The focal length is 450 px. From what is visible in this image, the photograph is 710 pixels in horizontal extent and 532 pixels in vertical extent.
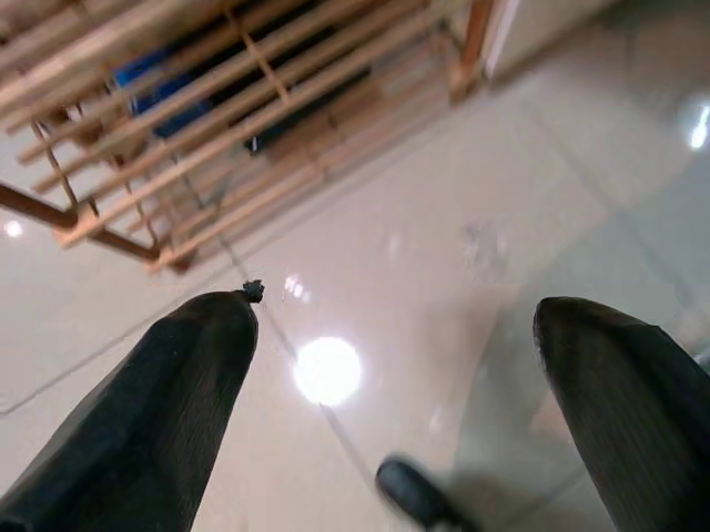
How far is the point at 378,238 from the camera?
763mm

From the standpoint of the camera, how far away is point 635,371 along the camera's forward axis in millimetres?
67

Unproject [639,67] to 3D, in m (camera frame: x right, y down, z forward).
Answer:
(0.537, -0.379, 0.860)

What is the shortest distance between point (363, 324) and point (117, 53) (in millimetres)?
497

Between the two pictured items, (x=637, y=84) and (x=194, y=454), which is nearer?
(x=194, y=454)

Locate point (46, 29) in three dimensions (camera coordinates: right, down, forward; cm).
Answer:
(-23.7, -17.9, 34.1)

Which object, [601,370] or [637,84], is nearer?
[601,370]

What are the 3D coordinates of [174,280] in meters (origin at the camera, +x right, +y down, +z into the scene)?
(-0.312, 0.027, 0.767)

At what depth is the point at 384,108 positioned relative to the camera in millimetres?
812

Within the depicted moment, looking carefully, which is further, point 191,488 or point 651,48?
point 651,48

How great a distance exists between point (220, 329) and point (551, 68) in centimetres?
95.3

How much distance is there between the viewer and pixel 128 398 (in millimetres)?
60

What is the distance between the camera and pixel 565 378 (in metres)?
0.090

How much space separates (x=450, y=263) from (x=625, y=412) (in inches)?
27.22

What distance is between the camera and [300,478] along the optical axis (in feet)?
2.258

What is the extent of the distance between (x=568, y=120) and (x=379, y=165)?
374 mm

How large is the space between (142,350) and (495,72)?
34.74 inches

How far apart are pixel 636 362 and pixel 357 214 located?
2.347 feet

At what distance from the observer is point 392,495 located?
0.646m

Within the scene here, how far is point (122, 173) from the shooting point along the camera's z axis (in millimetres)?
479

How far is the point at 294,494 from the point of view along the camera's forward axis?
684mm
